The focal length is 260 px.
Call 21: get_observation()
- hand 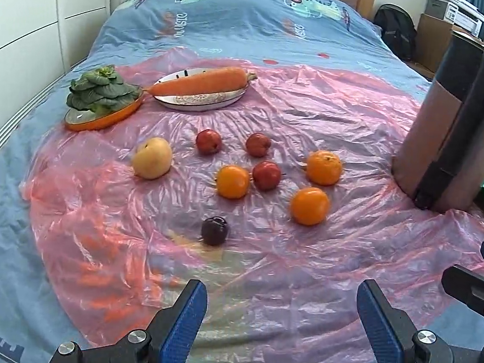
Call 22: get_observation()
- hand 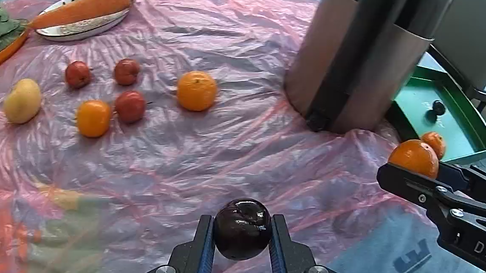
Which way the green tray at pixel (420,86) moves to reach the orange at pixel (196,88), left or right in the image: left.
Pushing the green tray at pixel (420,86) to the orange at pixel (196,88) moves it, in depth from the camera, closer
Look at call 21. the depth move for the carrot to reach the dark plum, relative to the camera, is closer
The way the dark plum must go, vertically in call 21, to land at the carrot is up.
